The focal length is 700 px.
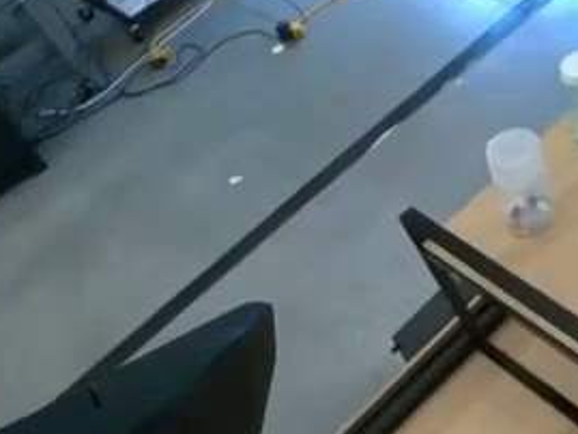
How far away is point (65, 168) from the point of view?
274.3 cm

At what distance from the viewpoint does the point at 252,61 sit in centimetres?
272.3

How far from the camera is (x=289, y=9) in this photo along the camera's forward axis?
2.883 meters

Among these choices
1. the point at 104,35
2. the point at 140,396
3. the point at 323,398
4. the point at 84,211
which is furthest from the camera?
the point at 104,35

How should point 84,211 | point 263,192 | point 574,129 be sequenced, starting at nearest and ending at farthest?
1. point 574,129
2. point 263,192
3. point 84,211

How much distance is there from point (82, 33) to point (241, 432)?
359.2 centimetres

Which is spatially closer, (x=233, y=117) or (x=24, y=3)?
(x=233, y=117)

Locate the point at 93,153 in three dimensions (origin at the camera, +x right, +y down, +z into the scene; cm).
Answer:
(-69.6, -23.1, 273.2)

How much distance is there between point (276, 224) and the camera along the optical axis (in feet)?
6.725

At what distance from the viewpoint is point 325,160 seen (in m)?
2.156

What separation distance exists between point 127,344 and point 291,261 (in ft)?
1.609

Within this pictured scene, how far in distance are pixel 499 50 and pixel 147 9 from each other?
63.75 inches

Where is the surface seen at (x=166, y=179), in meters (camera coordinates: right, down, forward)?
(-0.391, -0.124, 2.434)

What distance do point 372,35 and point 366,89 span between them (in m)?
0.320

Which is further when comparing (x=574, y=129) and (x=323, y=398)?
(x=323, y=398)

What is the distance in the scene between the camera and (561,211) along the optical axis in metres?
0.409

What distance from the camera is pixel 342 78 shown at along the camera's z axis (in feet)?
7.899

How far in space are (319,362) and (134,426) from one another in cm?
161.8

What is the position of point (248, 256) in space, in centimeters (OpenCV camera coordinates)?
(-10.4, 11.2, 201.0)

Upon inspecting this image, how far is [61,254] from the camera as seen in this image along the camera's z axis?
7.849ft

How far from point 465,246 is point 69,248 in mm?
2157

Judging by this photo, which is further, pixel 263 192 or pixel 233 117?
pixel 233 117

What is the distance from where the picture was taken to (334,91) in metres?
2.376
